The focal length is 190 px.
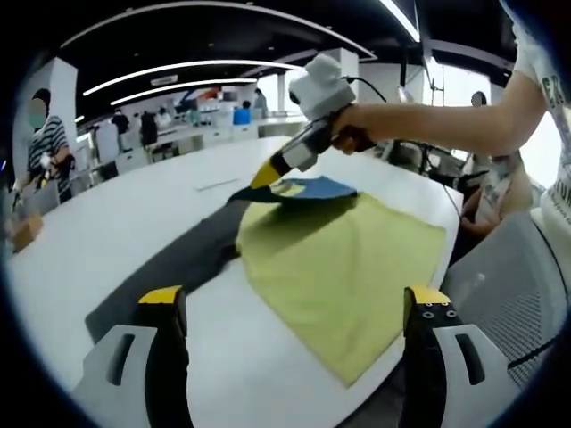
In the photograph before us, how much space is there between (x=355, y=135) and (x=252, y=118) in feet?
10.917

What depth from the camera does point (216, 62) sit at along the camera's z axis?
3.544 meters

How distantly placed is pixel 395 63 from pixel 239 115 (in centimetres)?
385.8

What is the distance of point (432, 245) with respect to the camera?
0.292m

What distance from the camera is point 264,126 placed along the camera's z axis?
274.5cm

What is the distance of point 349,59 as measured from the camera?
124.63 inches

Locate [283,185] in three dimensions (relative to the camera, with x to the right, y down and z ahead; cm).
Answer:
(-2.7, -6.7, 50.4)

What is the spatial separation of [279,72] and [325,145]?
6.603 meters

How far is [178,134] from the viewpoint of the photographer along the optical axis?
224.4 centimetres

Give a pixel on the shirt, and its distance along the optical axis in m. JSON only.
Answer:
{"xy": [344, 276], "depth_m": 0.257}

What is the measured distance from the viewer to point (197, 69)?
3.831 metres

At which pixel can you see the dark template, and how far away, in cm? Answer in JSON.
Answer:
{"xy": [178, 263], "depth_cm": 25.4}

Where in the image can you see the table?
[107, 240]

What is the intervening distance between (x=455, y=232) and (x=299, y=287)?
379mm

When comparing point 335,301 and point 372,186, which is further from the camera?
point 372,186

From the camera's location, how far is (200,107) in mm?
4854

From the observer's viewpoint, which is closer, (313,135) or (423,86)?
(313,135)

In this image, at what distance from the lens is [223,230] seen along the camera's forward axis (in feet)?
1.095

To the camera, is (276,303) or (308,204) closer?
(276,303)

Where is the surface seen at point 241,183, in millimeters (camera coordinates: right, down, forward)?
(-151, -78, 530)
